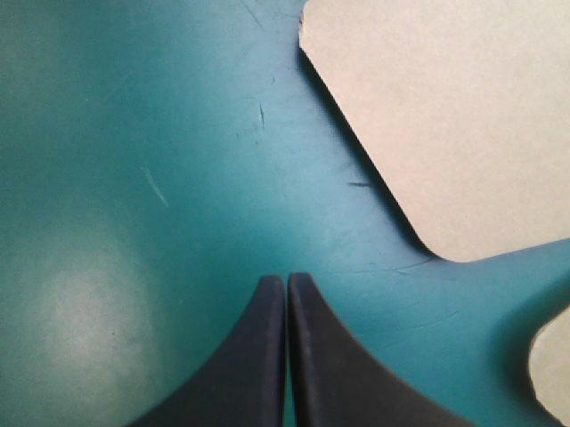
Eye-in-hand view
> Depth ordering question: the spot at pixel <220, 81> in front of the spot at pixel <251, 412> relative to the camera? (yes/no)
no
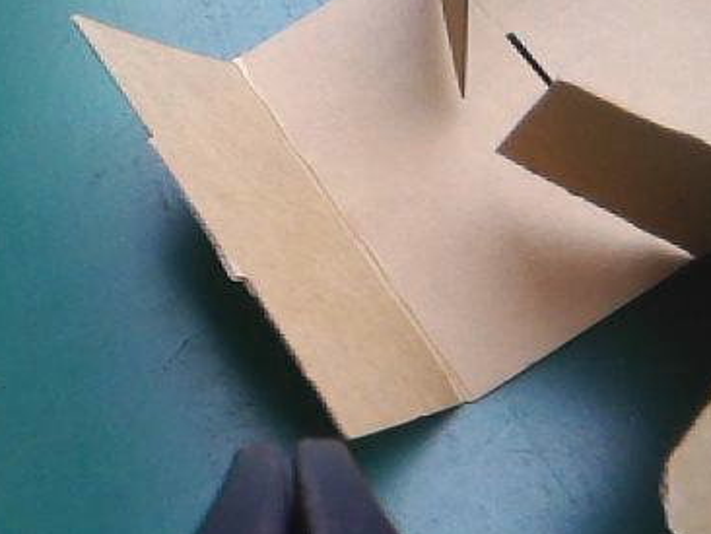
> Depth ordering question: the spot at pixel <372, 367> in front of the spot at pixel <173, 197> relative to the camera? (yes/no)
yes
